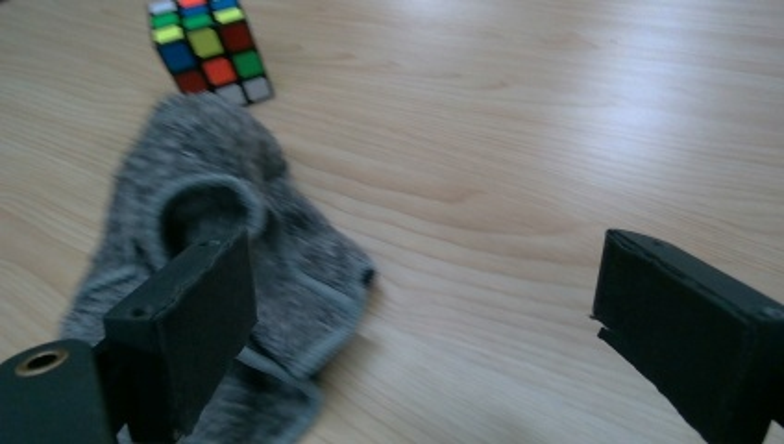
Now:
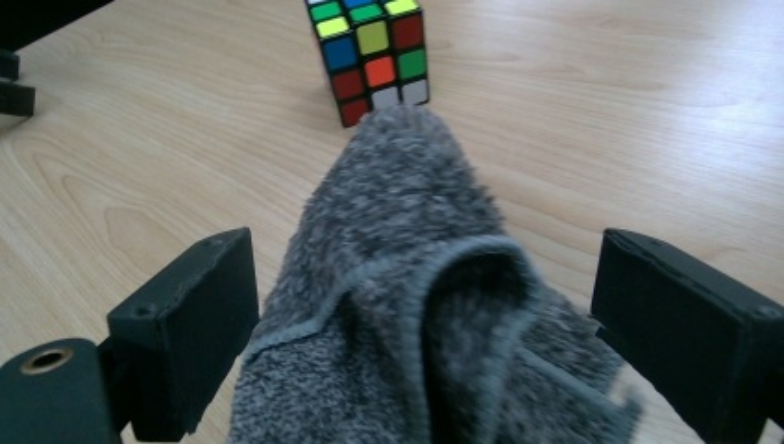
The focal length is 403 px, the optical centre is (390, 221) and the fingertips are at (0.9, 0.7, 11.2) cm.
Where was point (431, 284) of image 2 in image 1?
[163, 208]
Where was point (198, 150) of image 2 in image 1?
[61, 150]
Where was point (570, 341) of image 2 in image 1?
[334, 264]
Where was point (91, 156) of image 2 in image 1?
out of view
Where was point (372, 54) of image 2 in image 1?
[209, 57]
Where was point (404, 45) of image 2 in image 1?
[237, 48]
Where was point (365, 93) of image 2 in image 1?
[210, 91]
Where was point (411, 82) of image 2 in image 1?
[251, 80]
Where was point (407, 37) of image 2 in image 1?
[238, 42]
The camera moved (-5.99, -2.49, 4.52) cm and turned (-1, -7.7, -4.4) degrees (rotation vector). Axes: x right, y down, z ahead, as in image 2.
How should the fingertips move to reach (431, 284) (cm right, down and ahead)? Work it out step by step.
Match in image 1: (163, 208)
Lens distortion: small
With the camera's turn undone = (163, 208) rotated by (1, 7.7, 4.4) degrees = (231, 188)
Parallax in x = 231 - 431 = -200 px
Pixels from centre = 231 - 390 = -159 px
Depth = (focal length * move right - pixels from centre * move ahead) / parallax = (403 * (-5.99) - (-159) * 4.52) / (-200) = (-2413.97 - (-718.68)) / (-200) = -1695.29 / (-200) = 8.5 cm
Right of the camera = (x - centre x) * depth / focal length = (431 - 390) * 8.5 / 403 = 0.9 cm
Down from the camera = (y - centre y) * depth / focal length = (284 - 221) * 8.5 / 403 = 1.3 cm
From the fingertips = (right, down, depth) - fingertips = (0.9, 1.3, 8.5) - (0.9, 0.7, 11.2) = (0.0, 0.6, -2.7) cm
Would the fingertips close on that exact spot? maybe
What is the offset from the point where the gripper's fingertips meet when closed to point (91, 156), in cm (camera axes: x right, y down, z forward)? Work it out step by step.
Match in image 1: out of view, so can't triangulate
Depth: about 26.9 cm
Right of the camera: about -20.2 cm
Down from the camera: about -4.4 cm
From the fingertips = (right, down, depth) - fingertips = (-20.2, -4.4, 26.9) - (0.9, 0.7, 11.2) = (-21.1, -5.1, 15.7) cm
Would the fingertips close on that exact spot? no
